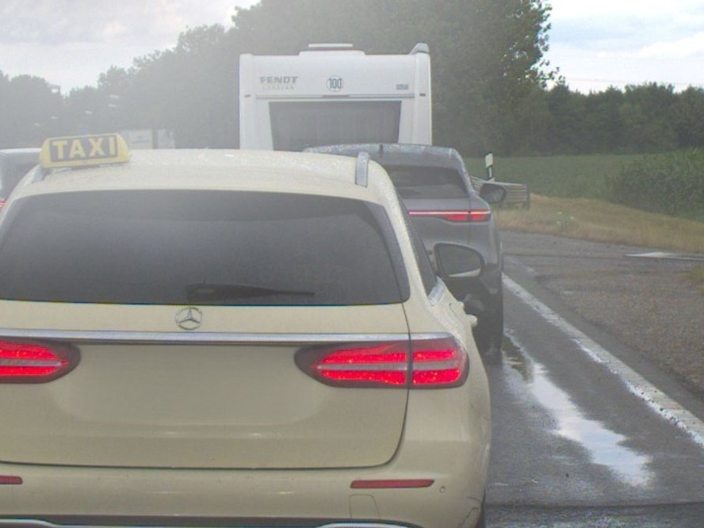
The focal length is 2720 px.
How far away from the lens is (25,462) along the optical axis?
7878 millimetres

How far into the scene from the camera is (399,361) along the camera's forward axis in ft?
25.3

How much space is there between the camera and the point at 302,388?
7.72 meters

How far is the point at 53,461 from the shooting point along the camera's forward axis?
7729 millimetres

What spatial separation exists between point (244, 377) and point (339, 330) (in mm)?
302

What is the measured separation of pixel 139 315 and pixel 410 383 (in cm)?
80

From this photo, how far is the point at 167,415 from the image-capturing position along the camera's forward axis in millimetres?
7776

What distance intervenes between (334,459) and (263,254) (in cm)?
61

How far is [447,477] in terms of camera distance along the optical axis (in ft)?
25.4

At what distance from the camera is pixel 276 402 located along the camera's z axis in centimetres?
772

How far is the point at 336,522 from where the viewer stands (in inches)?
303

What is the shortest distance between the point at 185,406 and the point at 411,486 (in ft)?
2.23

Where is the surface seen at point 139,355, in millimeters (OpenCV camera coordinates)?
(-604, 259, 7743)

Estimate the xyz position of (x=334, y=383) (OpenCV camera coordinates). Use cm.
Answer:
(-5, 33, 768)

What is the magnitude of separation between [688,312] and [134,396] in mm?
18299

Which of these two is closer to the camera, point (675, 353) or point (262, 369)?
point (262, 369)

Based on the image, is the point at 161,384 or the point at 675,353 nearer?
the point at 161,384

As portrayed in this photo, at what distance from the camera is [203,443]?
7.71m

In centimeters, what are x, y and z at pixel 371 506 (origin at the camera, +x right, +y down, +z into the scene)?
(5, 68, 771)

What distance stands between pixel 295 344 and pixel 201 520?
561 millimetres
